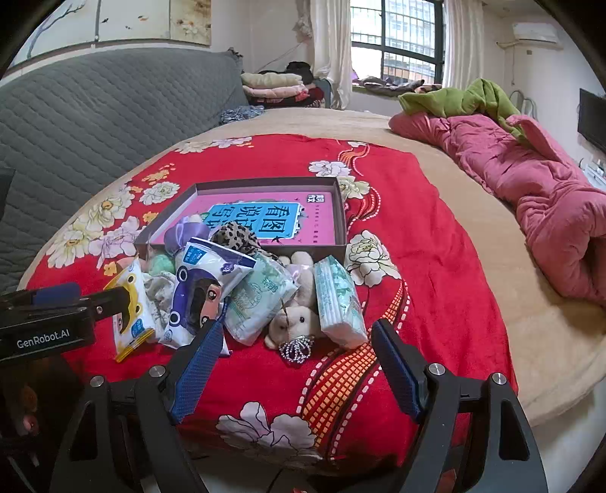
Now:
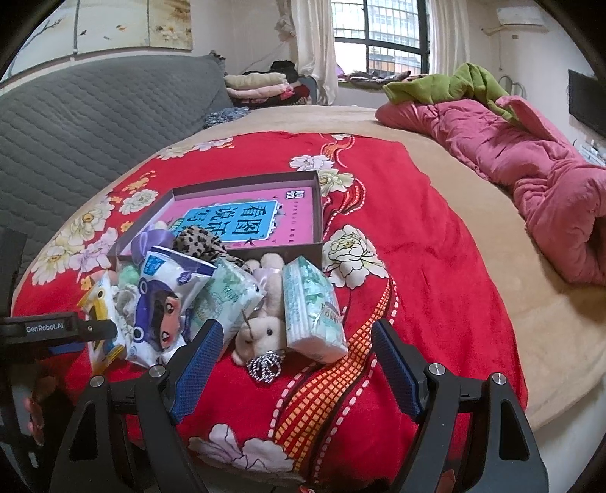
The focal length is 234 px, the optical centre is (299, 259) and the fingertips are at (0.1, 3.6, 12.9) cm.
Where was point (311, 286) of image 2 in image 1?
[340, 281]
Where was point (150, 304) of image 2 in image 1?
[189, 291]
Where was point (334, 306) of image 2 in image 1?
[357, 300]
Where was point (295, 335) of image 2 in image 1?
[328, 321]
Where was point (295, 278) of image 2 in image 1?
[326, 274]
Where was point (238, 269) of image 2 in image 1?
[275, 264]
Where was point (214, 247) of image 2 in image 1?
[251, 243]
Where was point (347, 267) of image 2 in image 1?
[366, 268]
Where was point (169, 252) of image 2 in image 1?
[209, 244]
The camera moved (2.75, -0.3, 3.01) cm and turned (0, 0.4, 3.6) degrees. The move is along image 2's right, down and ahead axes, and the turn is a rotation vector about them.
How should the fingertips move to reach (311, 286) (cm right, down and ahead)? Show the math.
Match in image 1: (340, 281)
Lens distortion: small
With the camera's turn undone = (340, 281) rotated by (0, -0.4, -3.6) degrees = (340, 278)
Shift in x = 340 - 311 = 29 px
Pixels from centre = 340 - 299 = 41 px
Depth = (focal length * move right - pixels from centre * move ahead) / shift = (234 * 2.75 - 41 * 3.01) / 29 = (643.5 - 123.41) / 29 = 520.09 / 29 = 17.9 cm
Right of the camera = (x - centre x) * depth / focal length = (311 - 299) * 17.9 / 234 = 0.9 cm
Down from the camera = (y - centre y) * depth / focal length = (286 - 259) * 17.9 / 234 = 2.1 cm
Offset = (right, down, depth) - fingertips = (0.9, 2.1, 17.9) - (0.1, 3.6, 12.9) = (0.8, -1.5, 5.0) cm
Would the fingertips close on that exact spot? no
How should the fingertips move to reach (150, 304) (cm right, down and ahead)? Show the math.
Match in image 1: (189, 291)
Lens distortion: too large to triangulate
Depth by eye: about 17.5 cm
Right of the camera: about -13.2 cm
Down from the camera: about 3.9 cm
Offset = (right, down, depth) - fingertips = (-13.2, 3.9, 17.5) - (0.1, 3.6, 12.9) = (-13.3, 0.3, 4.6) cm
Would the fingertips close on that exact spot? no
